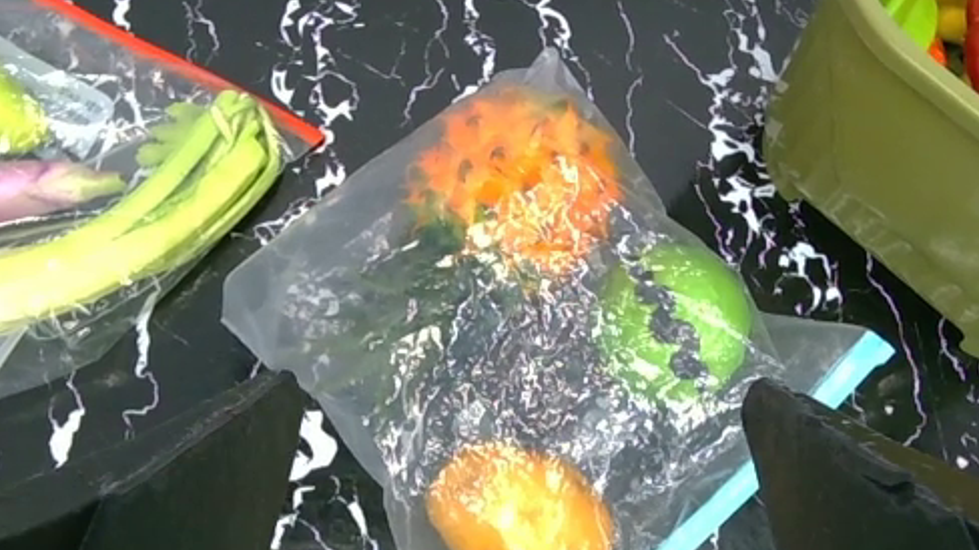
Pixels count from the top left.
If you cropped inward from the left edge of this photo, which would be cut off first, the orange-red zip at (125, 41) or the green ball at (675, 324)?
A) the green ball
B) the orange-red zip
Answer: B
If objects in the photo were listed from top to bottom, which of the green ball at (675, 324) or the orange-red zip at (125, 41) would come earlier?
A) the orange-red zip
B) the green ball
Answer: A
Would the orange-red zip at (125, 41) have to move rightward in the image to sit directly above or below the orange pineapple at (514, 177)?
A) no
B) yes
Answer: B
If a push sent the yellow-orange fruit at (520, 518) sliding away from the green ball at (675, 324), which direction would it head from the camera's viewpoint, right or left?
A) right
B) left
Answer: B
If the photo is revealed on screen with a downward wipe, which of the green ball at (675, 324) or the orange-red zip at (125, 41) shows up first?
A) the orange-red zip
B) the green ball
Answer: A
